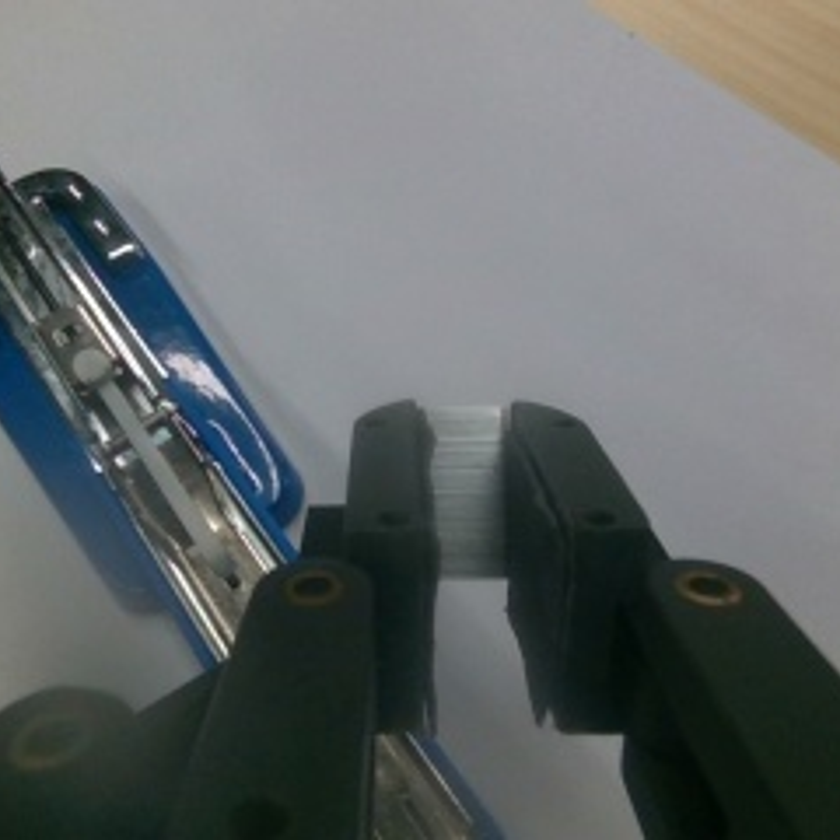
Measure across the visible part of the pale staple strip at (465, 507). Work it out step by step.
Real size ≈ 2.5 cm
Endpoints: (465, 407), (465, 575)
Size in pixels = 575 - 407 = 168 px
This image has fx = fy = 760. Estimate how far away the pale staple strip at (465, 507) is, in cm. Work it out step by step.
Distance from the camera = focal length * real size / size in pixels = 760 * 2.5 / 168 = 11.3 cm
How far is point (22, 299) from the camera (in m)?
0.18
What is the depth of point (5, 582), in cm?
17.7
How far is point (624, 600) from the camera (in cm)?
7.6
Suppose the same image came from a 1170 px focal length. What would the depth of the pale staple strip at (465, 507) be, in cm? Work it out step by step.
Distance from the camera = focal length * real size / size in pixels = 1170 * 2.5 / 168 = 17.4 cm
